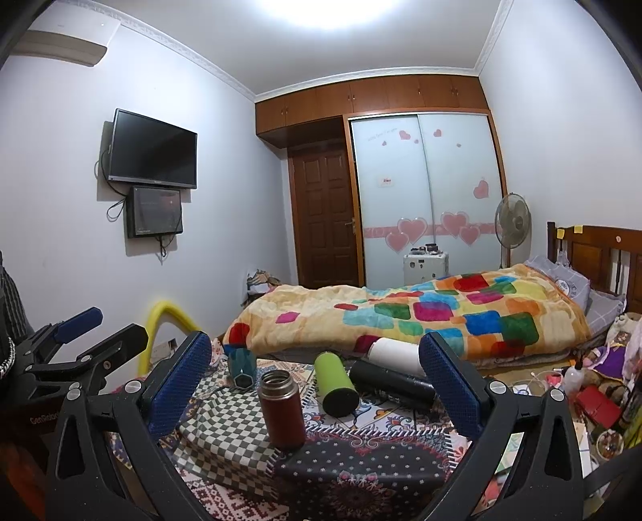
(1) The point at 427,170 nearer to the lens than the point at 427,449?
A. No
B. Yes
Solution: A. No
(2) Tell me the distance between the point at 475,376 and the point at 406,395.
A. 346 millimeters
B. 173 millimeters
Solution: A. 346 millimeters
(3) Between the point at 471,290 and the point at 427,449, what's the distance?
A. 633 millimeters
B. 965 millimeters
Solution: B. 965 millimeters
